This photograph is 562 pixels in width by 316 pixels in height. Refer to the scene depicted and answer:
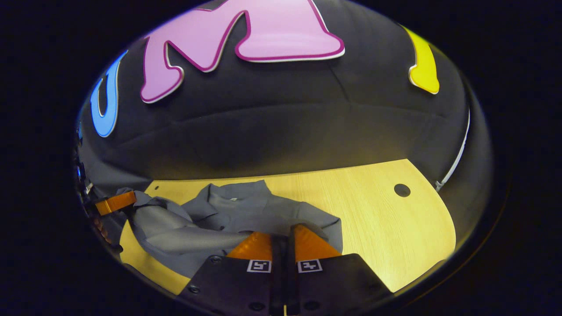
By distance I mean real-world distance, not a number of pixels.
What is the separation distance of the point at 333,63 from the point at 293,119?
0.132 m

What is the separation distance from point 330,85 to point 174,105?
0.273m

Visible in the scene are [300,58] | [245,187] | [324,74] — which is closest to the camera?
[300,58]

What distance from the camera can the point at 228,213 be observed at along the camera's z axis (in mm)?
315

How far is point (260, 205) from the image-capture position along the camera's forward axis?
0.325m

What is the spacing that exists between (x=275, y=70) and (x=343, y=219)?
339 mm

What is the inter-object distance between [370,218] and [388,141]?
0.225 m

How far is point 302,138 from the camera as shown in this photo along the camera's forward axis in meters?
0.280

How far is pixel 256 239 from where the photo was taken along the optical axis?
10.5 centimetres

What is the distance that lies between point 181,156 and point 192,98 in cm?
19.4

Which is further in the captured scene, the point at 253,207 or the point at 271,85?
the point at 253,207

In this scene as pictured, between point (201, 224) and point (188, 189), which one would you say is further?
point (188, 189)

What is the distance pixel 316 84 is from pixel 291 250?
0.235 m

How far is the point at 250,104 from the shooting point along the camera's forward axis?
0.208 meters

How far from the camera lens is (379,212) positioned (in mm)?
250

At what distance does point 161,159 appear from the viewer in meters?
0.307

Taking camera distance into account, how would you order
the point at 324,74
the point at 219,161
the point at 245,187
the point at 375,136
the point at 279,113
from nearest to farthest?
the point at 324,74 < the point at 279,113 < the point at 375,136 < the point at 219,161 < the point at 245,187

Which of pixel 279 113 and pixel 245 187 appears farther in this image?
pixel 245 187

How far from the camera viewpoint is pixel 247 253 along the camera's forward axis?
8.0 cm

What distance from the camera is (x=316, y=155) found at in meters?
0.331

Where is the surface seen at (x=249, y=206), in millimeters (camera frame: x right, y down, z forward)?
(-80, 125, 326)

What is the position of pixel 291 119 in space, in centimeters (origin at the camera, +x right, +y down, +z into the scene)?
(1.7, -8.4, 23.8)

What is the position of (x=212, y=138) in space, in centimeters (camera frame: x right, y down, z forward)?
(-14.2, -5.3, 26.2)
